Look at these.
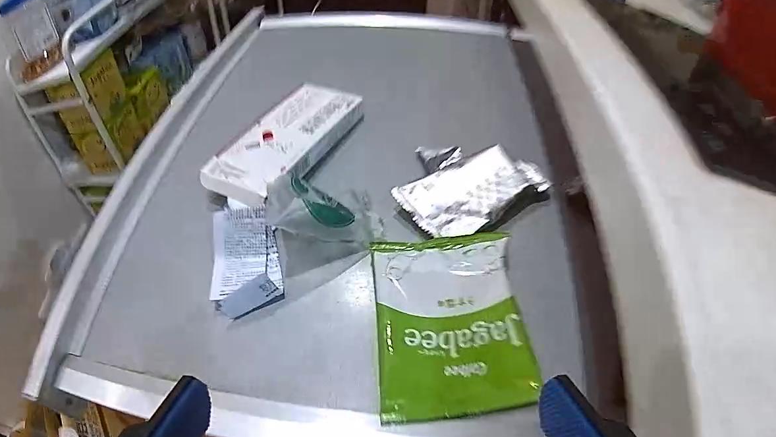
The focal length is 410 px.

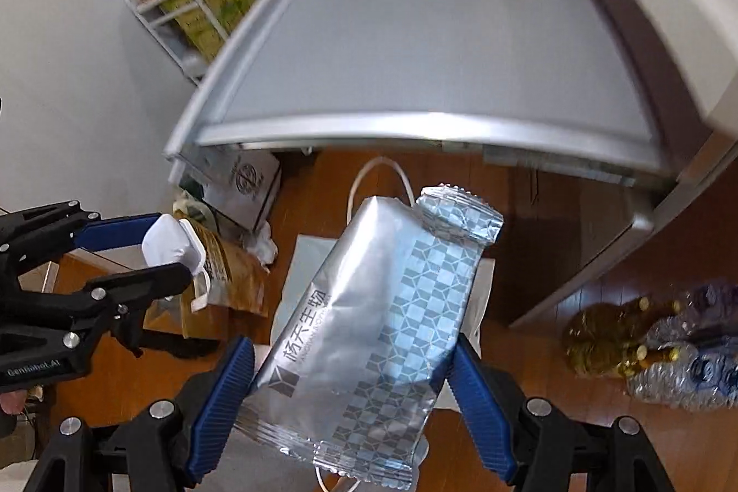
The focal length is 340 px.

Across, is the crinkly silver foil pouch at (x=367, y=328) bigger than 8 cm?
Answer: no
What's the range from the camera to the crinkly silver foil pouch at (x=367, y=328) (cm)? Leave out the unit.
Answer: 10.8
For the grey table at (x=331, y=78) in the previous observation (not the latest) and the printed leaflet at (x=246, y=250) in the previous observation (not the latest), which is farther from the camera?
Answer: grey table
